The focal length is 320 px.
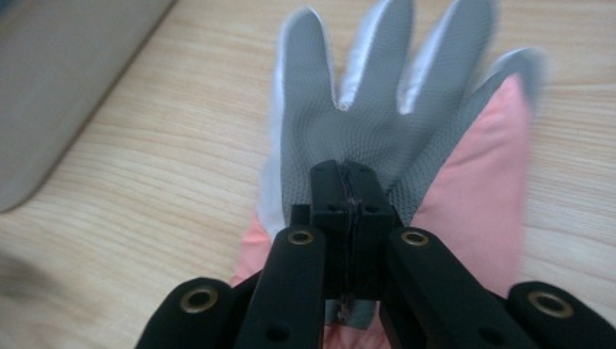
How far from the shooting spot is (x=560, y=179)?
145 millimetres

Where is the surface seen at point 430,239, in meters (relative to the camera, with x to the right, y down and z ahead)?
(0.029, 0.015, 0.073)

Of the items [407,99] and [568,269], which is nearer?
[568,269]

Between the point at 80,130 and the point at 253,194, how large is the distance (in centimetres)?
14.4

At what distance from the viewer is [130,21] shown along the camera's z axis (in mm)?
232

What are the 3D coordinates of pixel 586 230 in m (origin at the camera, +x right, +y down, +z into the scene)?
(0.119, 0.024, 0.134)

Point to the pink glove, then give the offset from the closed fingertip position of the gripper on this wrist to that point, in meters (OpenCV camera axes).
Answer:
(407, 146), offset (0.041, -0.023, 0.044)

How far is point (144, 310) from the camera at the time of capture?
0.513 ft

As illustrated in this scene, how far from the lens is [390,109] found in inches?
6.64

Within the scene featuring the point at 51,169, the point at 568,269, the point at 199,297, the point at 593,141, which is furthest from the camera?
the point at 51,169

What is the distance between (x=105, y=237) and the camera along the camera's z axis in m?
0.18

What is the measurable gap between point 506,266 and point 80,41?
265 mm

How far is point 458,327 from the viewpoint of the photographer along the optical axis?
0.05 meters

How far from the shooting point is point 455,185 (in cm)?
12.9

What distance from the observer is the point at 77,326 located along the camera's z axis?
0.16 meters

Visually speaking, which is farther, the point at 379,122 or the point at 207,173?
the point at 207,173

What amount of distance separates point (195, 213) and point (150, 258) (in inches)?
1.29

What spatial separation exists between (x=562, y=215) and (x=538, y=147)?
0.115 ft
